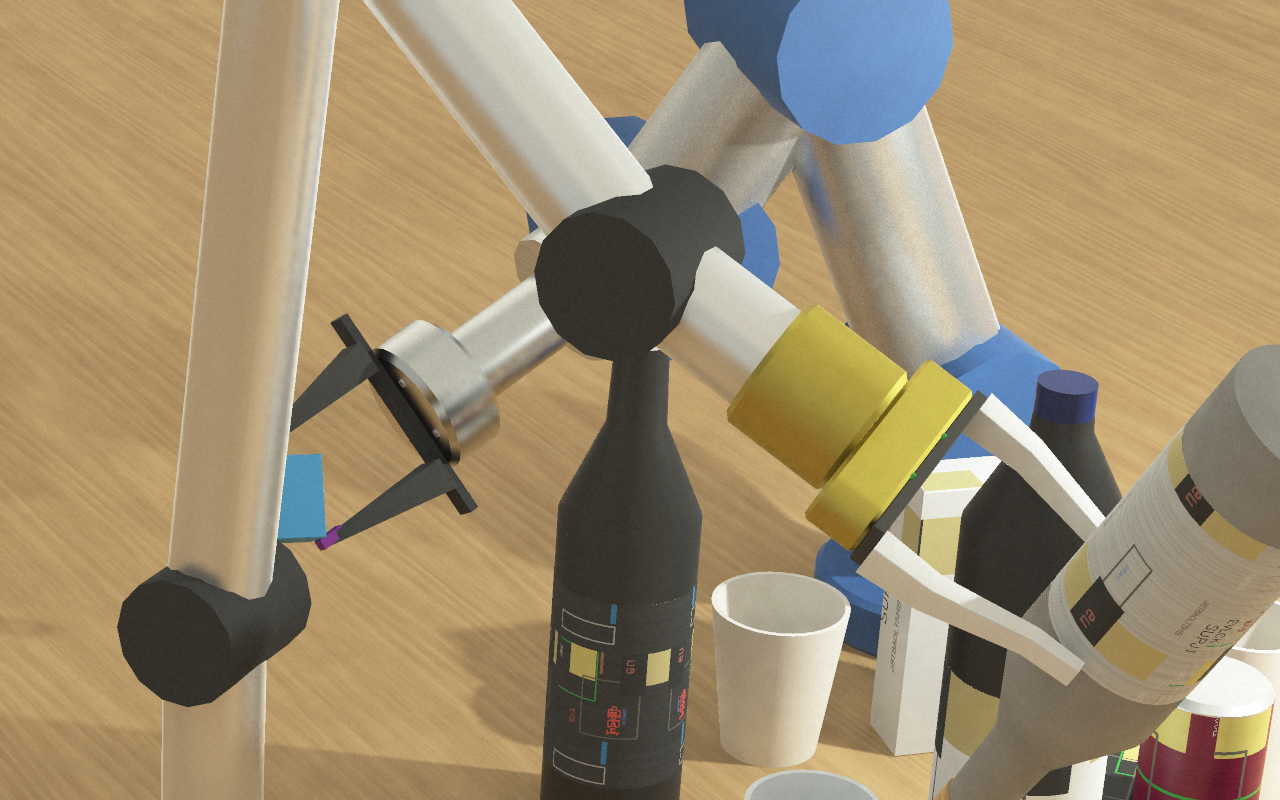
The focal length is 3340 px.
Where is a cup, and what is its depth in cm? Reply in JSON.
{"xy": [775, 663], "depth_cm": 185.4}
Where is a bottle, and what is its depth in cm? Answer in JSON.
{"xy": [623, 604], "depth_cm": 173.4}
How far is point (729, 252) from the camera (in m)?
1.470
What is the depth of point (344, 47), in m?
3.032
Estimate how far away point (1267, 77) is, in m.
3.131
